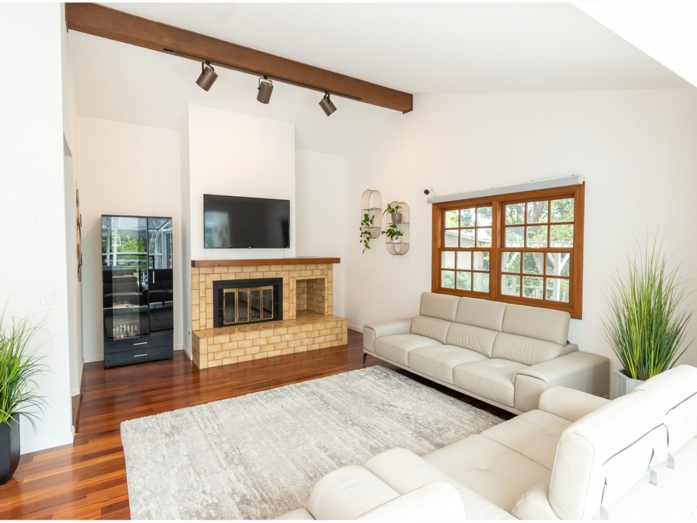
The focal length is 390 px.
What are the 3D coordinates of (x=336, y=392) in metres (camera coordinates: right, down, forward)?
(-0.12, 1.28, 3.81)

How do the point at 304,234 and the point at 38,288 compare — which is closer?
the point at 38,288

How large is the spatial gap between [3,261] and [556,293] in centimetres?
456

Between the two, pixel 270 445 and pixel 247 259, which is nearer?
pixel 270 445

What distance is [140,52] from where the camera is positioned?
376 cm

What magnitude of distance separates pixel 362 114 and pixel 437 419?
424cm

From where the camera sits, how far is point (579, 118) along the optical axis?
3.49m

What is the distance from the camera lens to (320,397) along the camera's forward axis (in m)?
3.68

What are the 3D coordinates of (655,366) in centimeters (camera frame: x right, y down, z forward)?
(211, 72, 270)

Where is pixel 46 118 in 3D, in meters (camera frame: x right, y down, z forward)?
(-2.12, -1.00, 2.70)

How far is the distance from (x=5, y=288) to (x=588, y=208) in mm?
4602

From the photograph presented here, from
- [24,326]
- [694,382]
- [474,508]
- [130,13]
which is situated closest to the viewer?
[474,508]

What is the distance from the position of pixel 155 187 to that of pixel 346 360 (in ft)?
11.1

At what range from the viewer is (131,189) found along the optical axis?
4.96m

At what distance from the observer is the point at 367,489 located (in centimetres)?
146

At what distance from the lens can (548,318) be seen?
360 centimetres

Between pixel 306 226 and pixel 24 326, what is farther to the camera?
pixel 306 226

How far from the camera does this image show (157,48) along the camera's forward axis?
3359mm

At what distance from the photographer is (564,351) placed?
3.46 m

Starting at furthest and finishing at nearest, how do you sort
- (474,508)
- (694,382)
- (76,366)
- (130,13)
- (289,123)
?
1. (289,123)
2. (76,366)
3. (130,13)
4. (694,382)
5. (474,508)

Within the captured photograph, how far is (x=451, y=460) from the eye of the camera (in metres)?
1.97

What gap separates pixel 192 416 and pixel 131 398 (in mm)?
819

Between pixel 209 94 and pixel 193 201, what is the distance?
1295mm
